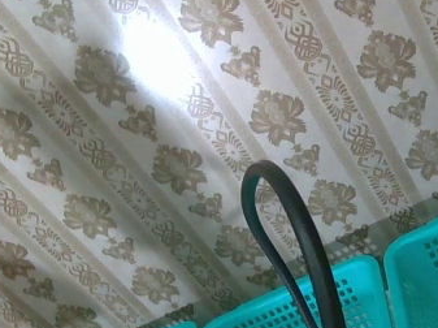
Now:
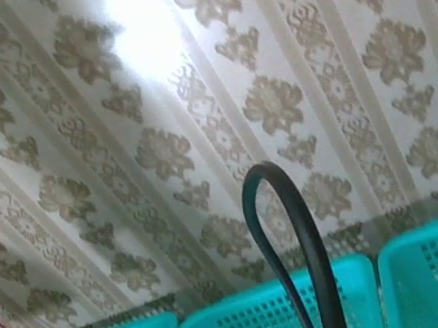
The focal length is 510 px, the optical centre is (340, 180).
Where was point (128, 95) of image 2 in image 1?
[142, 115]
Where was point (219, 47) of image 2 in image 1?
[224, 66]
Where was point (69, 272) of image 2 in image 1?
[93, 287]
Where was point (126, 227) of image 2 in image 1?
[145, 240]
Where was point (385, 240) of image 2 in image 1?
[390, 241]
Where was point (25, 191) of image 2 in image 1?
[51, 211]
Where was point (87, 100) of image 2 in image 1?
[106, 122]
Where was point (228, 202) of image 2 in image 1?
[239, 212]
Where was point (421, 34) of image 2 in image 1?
[411, 43]
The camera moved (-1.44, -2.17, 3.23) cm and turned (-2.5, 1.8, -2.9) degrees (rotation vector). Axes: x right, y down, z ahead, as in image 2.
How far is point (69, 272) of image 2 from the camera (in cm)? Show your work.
In image 1: (93, 287)
Lens distortion: small
Corrected for the turn = (93, 287) rotated by (2.5, -1.8, 2.9) degrees = (70, 252)
Shift in y = 252 − 272 = -20 px
Pixels from centre = 252 − 180 = 72 px
Depth = (focal length × move down − pixels from centre × move ahead) ÷ shift = (510 × (-2.17) − 72 × 3.23) ÷ (-20) = (-1106.7 − 232.56) ÷ (-20) = -1339.26 ÷ (-20) = 67.0 cm
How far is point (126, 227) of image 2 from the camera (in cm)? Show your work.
In image 1: (145, 240)
Lens distortion: small
Corrected for the turn = (145, 240) rotated by (2.5, -1.8, 2.9) degrees = (125, 208)
Shift in y = 208 − 227 = -19 px
Pixels from centre = 208 − 180 = 28 px
Depth = (focal length × move down − pixels from centre × move ahead) ÷ shift = (510 × (-2.17) − 28 × 3.23) ÷ (-19) = (-1106.7 − 90.44) ÷ (-19) = -1197.14 ÷ (-19) = 63.0 cm
